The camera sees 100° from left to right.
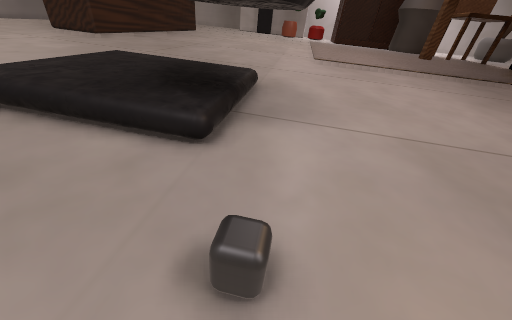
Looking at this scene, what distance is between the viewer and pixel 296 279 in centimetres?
17.5

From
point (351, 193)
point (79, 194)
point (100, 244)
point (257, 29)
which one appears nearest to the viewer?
point (100, 244)

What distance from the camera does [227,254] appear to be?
135 millimetres

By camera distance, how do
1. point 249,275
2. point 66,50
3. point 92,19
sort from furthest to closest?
point 92,19 → point 66,50 → point 249,275

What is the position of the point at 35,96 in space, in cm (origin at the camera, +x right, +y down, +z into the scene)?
(-35.7, -10.3, 35.3)

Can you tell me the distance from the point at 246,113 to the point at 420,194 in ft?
1.106

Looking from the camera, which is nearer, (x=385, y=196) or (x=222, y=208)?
(x=222, y=208)

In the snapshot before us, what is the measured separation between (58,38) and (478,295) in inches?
67.45

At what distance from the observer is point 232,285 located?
0.146m

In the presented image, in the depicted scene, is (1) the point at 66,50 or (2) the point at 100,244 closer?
(2) the point at 100,244

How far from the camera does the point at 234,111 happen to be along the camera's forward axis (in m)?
0.479

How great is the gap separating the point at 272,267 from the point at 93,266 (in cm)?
14.0

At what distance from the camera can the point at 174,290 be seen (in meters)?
0.159

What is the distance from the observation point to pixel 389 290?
0.571 feet

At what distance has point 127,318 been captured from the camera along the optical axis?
14.2cm

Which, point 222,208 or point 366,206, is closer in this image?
point 222,208

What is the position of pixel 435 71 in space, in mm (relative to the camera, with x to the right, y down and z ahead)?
(1133, -559, 1376)

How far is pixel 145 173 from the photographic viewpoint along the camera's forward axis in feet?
0.883

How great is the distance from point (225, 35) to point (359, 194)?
279.0cm

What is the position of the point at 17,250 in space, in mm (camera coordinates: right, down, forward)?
(-189, 72, 173)

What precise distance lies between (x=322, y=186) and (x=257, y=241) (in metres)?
0.164

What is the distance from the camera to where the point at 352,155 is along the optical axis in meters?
0.359

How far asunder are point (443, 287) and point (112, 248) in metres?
0.277
